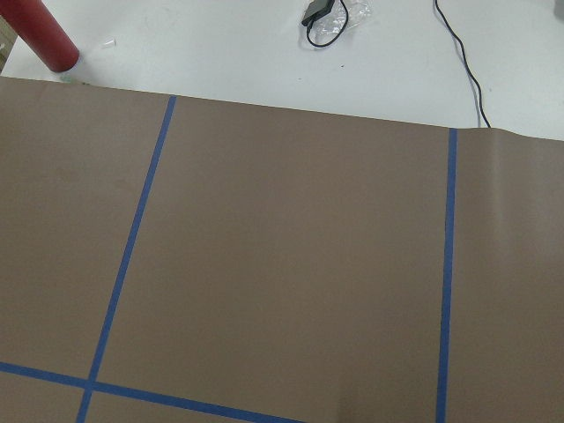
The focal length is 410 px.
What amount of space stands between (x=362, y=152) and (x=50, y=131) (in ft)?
1.479

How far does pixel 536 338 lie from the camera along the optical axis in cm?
47.1

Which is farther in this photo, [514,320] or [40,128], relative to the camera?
[40,128]

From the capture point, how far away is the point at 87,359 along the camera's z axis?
49.2 cm

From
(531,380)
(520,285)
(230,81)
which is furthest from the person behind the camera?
(230,81)

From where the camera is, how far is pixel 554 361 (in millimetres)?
462

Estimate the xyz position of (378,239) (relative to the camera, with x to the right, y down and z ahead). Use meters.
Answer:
(0.121, 0.032, 0.519)

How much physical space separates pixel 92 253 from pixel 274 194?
249mm

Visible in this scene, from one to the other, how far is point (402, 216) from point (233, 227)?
0.714 feet

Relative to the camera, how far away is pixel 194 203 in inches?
21.60

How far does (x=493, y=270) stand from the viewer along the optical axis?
0.499m

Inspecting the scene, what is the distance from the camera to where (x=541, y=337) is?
472 millimetres

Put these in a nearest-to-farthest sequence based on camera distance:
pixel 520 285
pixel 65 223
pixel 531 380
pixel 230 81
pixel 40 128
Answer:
pixel 531 380
pixel 520 285
pixel 65 223
pixel 40 128
pixel 230 81

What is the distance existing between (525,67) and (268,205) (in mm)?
529

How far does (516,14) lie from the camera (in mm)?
744

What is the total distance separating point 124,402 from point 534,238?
532 millimetres

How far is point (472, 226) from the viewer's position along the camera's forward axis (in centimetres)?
51.8

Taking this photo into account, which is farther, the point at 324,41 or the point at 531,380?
the point at 324,41

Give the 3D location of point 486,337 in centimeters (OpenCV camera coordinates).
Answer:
(23.6, 14.3, 47.5)

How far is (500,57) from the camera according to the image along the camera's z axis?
71.7 cm

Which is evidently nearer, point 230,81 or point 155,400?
point 155,400

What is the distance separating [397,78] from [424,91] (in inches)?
2.02

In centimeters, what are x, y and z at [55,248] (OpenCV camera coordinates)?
(-30.0, 4.5, 54.0)
